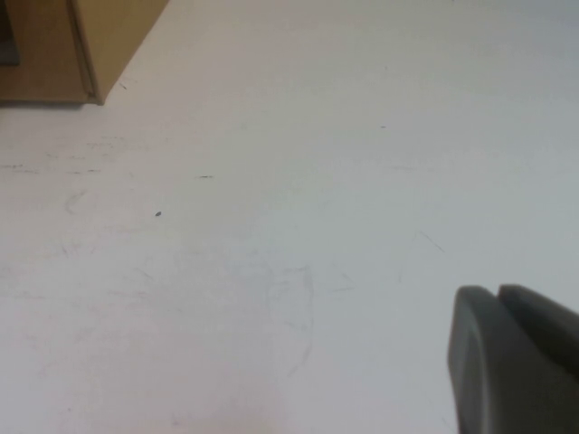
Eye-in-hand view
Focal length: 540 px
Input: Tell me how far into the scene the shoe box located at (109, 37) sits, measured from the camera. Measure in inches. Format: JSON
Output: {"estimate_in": 18}
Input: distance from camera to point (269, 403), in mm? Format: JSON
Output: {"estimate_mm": 243}
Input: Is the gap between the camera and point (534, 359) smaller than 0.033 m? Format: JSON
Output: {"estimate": false}
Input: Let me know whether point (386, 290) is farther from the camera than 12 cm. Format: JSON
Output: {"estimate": true}
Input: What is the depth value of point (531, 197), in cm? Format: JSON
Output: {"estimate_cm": 35}
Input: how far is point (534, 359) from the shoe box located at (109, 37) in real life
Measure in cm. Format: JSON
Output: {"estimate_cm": 44}
